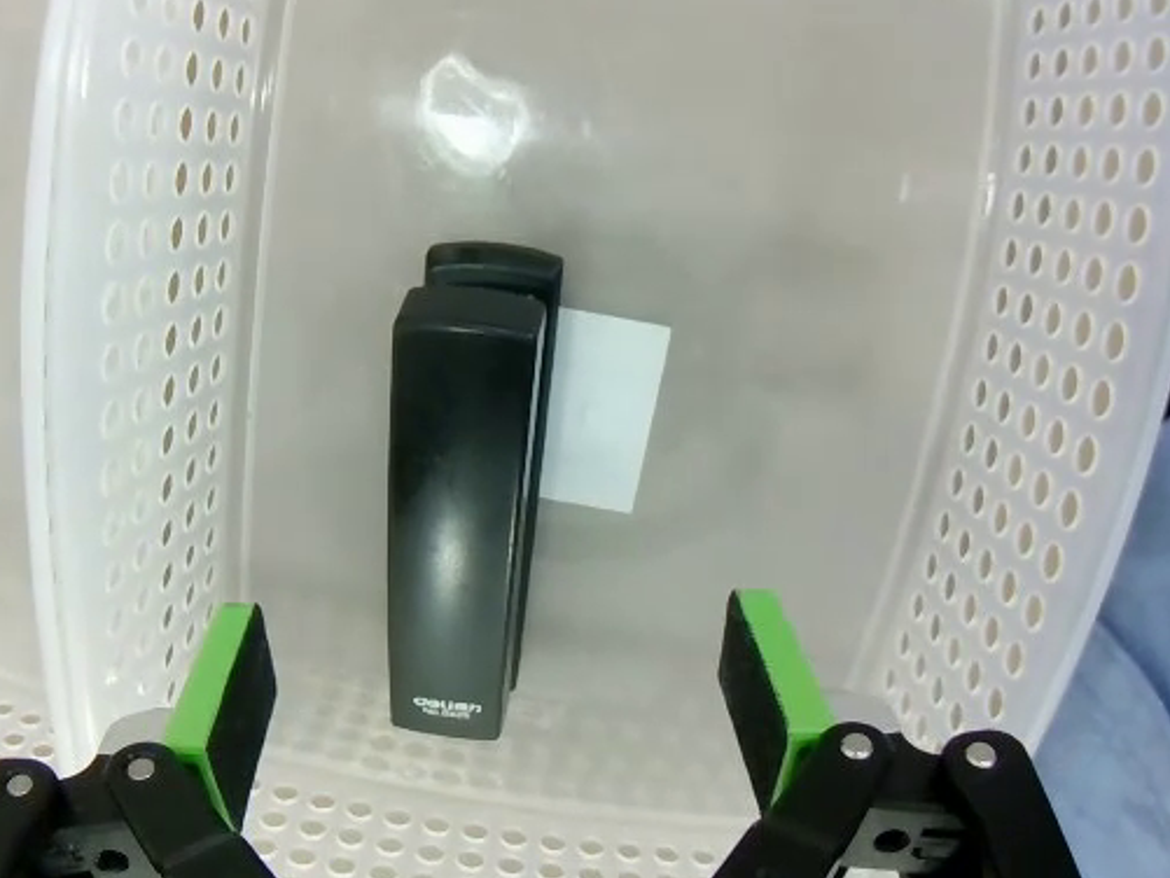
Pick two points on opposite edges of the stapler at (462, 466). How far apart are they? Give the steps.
True size ~ 11.9 cm
Edge pixels: (438, 734), (483, 243)
Size in the image = sqrt((483 - 438)**2 + (734 - 243)**2) = 493 px
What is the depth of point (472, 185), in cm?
20.2
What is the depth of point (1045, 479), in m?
0.16
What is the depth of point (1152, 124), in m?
0.12
